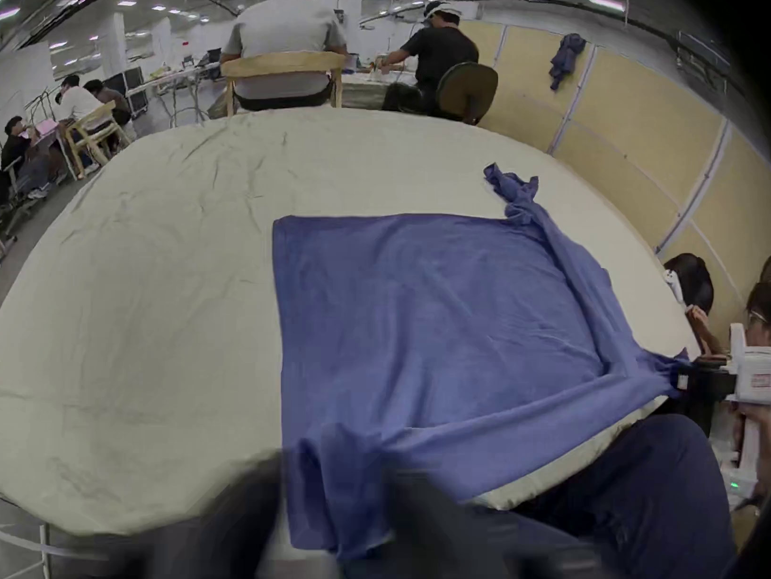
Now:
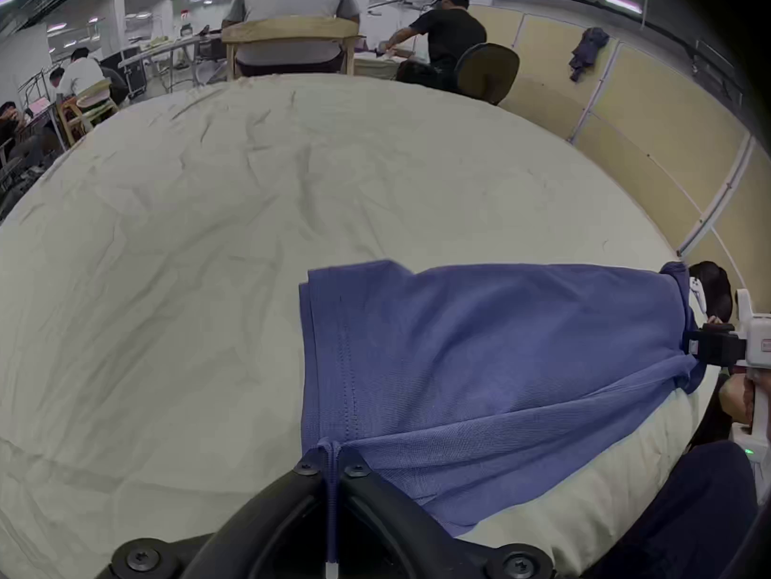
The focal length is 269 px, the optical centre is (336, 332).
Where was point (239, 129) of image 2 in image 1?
[243, 178]
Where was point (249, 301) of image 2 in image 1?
[258, 306]
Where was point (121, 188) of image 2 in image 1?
[157, 226]
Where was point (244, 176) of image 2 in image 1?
[250, 222]
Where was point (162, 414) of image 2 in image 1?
[207, 369]
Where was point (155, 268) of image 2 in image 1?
[196, 287]
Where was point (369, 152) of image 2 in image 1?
[339, 197]
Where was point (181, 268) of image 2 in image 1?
[214, 287]
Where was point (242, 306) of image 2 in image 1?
[254, 309]
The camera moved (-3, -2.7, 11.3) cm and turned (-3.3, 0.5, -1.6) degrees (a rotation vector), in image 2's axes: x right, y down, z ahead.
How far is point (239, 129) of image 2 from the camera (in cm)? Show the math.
Match in image 1: (243, 178)
Lens distortion: too large to triangulate
Depth ~ 29.3 cm
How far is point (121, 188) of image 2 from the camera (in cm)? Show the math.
Match in image 1: (157, 226)
Lens distortion: too large to triangulate
Depth ~ 22.1 cm
